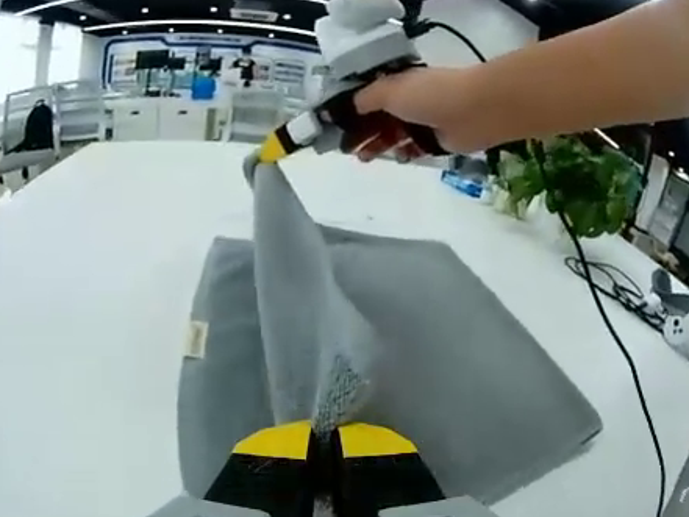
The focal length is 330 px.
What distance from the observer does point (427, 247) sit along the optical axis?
51.0 centimetres

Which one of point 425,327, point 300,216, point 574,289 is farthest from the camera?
point 574,289

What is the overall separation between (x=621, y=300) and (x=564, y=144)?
1.282ft

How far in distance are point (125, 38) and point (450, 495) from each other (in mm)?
7559

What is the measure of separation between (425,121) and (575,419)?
0.981ft

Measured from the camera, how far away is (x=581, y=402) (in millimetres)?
253

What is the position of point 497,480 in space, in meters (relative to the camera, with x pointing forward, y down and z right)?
(0.174, 0.153, 0.108)

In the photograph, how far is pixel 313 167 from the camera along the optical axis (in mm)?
819

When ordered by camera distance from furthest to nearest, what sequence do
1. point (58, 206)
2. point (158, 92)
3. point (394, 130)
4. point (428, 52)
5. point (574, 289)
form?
point (158, 92), point (428, 52), point (574, 289), point (58, 206), point (394, 130)

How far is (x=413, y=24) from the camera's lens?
0.22 metres

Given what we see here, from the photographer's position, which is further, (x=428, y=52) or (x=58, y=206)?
(x=428, y=52)

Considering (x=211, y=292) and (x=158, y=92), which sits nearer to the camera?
(x=211, y=292)

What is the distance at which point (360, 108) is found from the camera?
0.792ft

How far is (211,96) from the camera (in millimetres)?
2811

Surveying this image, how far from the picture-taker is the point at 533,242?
0.70 m

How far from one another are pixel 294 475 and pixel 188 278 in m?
0.28

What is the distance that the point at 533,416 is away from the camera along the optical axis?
233 millimetres

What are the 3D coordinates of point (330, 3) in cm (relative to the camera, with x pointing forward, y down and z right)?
(21.1, -20.8, -1.0)

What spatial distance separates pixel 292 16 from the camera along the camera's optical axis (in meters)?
4.87

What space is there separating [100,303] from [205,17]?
6.85 m

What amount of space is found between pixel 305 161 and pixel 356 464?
0.86 metres

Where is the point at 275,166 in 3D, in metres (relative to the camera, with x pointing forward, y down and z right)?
(0.299, -0.087, -0.064)

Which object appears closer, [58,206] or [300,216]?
[300,216]
